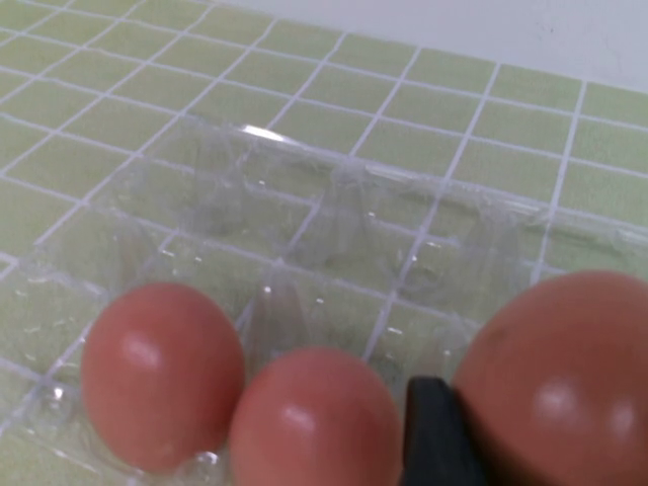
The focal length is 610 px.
What's the depth to the held egg at x=562, y=380? Tell me briefly.

0.091 m or so.

What's the depth to the surface at x=558, y=434? Tell me briefly.

0.089 m or so.

What's the depth to the surface at x=520, y=337? Tell me briefly.

0.099 m or so.

What's the depth to the surface at x=98, y=67? Tell me briefly.

0.343 m or so.

